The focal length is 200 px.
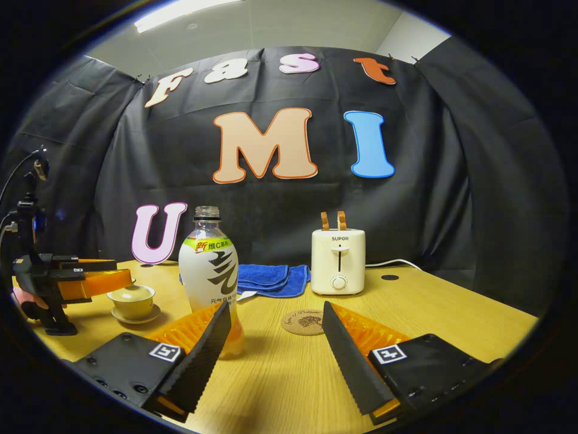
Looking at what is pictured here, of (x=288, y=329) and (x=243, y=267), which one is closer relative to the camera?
(x=288, y=329)

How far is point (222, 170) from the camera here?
26.87 inches

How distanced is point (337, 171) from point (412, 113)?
2.156ft

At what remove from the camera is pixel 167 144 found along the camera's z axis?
75.2 cm

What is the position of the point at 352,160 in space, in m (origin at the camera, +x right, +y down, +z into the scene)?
(0.258, -0.262, 0.728)

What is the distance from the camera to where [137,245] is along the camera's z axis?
0.698 metres

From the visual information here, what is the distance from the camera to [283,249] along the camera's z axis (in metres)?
0.746

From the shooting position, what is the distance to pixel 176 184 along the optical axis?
0.757 meters

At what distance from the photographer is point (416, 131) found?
2.449 feet

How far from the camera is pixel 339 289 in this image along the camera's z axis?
404mm

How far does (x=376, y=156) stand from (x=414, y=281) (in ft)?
1.877

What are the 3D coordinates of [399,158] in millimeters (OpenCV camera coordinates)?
(501, -304, 742)

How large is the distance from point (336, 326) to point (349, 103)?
0.949 meters

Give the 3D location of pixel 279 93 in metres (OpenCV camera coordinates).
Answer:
(-0.036, -0.628, 0.703)

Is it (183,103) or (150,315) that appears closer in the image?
(150,315)

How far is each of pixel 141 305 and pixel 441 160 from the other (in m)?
1.271

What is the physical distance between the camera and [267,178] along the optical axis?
2.320 ft

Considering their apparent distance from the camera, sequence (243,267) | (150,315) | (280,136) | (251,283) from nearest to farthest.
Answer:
(150,315) < (251,283) < (243,267) < (280,136)

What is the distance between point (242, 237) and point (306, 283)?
0.351 metres

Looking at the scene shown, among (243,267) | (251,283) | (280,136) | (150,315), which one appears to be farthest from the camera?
(280,136)

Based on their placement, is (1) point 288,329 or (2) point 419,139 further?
(2) point 419,139

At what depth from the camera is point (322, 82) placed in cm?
71.2

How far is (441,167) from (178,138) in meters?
1.316
